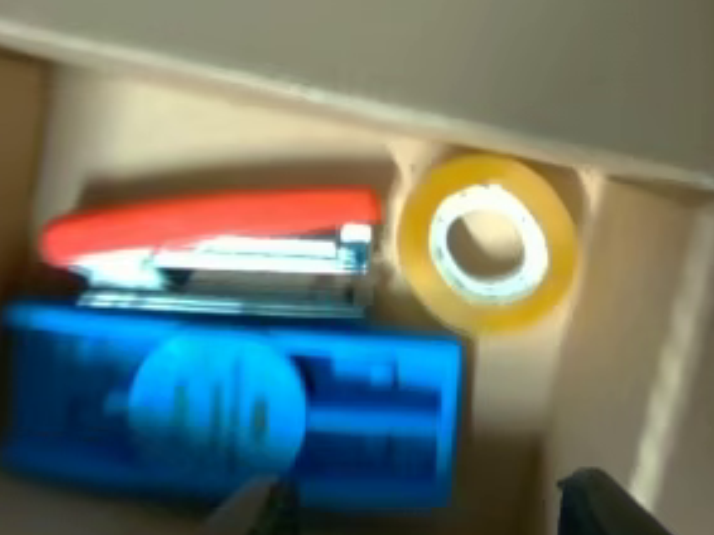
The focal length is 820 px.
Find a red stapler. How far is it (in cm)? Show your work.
Pixel: (256, 251)
Edge pixels: (41, 253), (369, 253)
Size in the image = 369 − 41 = 328 px
Physical size ≈ 10.0 cm
Distance from the camera = focal length × physical size / size in the image = 820 × 10.0 / 328 = 25.0 cm
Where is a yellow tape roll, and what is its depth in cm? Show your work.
Pixel: (478, 182)
Edge pixels: (422, 180), (551, 308)
Size in the image = √((551 − 422)² + (308 − 180)²) = 182 px
Physical size ≈ 5.6 cm
Distance from the camera = focal length × physical size / size in the image = 820 × 5.6 / 182 = 25.2 cm
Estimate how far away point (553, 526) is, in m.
0.241
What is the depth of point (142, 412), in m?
0.250
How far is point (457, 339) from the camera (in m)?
0.269
